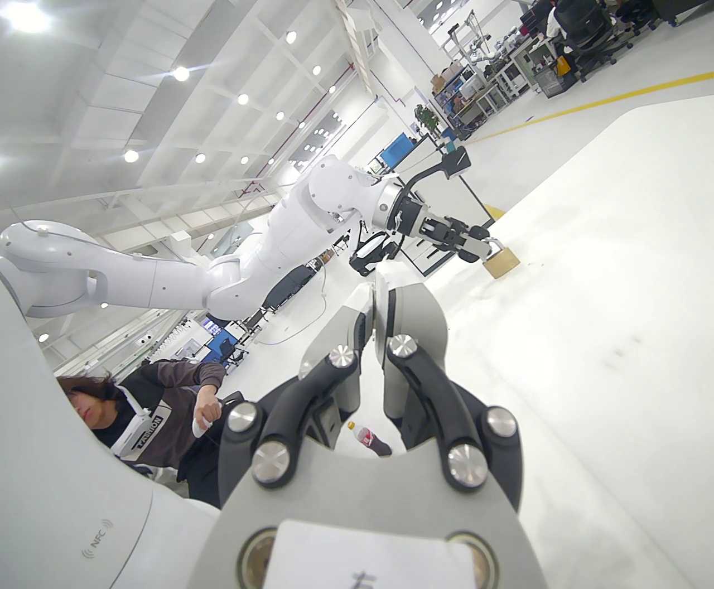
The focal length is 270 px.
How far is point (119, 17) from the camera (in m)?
2.251
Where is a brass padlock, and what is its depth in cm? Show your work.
Pixel: (502, 260)
Edges: (484, 265), (505, 247)
Apparent size = sqrt((505 - 484)^2 + (265 - 247)^2) = 28 px
Actual size ≈ 4.0 cm
Distance from the camera = focal length * actual size / apparent size = 270 * 4.0 / 28 = 38.6 cm
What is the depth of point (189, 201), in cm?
541.0
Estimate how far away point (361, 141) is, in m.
6.044
